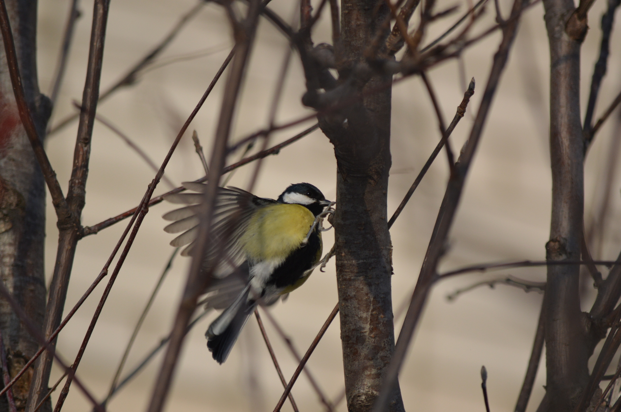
**Question:** At what distance from the camera does the great tit seen at x=250, y=250 appear? [centimeters] Reply in plain English.
**Answer:** Estimated at 56.6 cm.

**Question:** what is distance between the spot at x=21, y=340 and the great tit seen at x=250, y=250
[centimeters] Reply in plain English.
**Answer:** Just about 19.1 cm.

**Question:** Is the spot at x=9, y=331 less than 93 cm from the camera? Write 1 for yes and 0 for no.
**Answer:** 1

**Question:** I'd like to know the distance between the spot at x=348, y=129 and the spot at x=9, y=331. [centimeters] Reply in plain English.
**Answer:** Estimated: 20.1 cm.

**Question:** I'd like to know which is nearer the camera: the spot at x=348, y=129 or the spot at x=21, y=340. Reply in plain English.
**Answer:** I'd say the spot at x=348, y=129.

**Question:** Please tell me the depth of the spot at x=565, y=145 as seen from the camera. [centimeters] Reply in plain English.
**Answer:** It's about 41.3 cm away.

